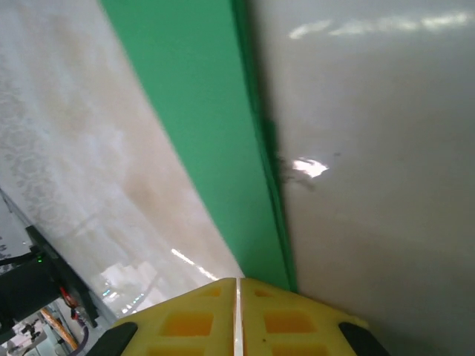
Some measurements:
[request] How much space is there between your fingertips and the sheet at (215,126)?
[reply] I'd put it at 5.4 centimeters.
